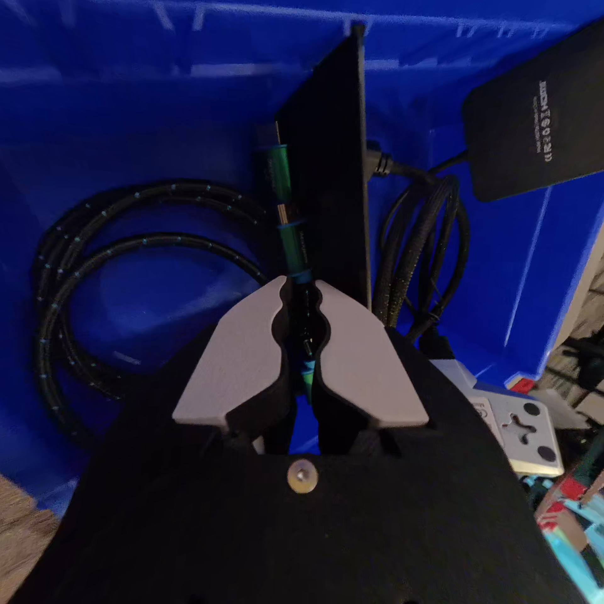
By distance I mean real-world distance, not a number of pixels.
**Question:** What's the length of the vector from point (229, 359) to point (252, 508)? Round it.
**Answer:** 0.04 meters.

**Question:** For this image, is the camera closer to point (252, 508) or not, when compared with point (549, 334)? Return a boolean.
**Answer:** True

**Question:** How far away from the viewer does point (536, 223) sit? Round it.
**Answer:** 0.16 meters.

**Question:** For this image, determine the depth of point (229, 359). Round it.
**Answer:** 0.08 meters.

